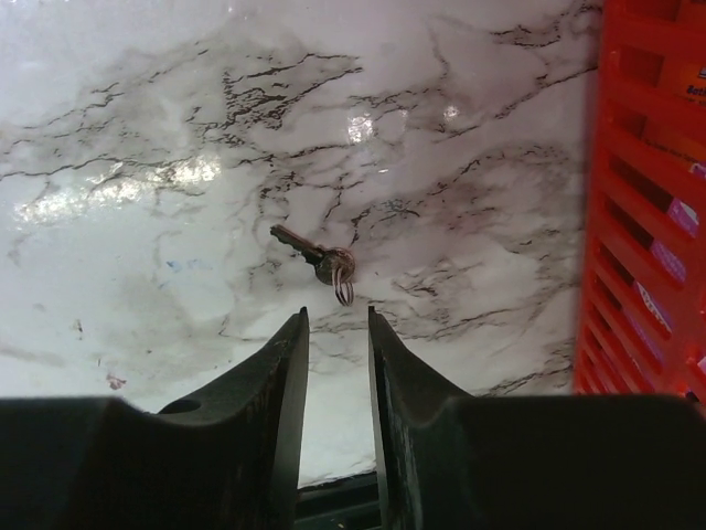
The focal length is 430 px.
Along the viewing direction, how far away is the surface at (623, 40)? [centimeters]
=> Close to 10.9 centimeters.
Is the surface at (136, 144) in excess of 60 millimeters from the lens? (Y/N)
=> Y
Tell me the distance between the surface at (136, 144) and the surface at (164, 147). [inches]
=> About 0.3 inches apart.
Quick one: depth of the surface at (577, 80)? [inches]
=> Roughly 5.4 inches.
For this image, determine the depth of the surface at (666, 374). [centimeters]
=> Close to 12.2 centimeters.
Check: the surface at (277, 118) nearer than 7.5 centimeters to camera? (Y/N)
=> N
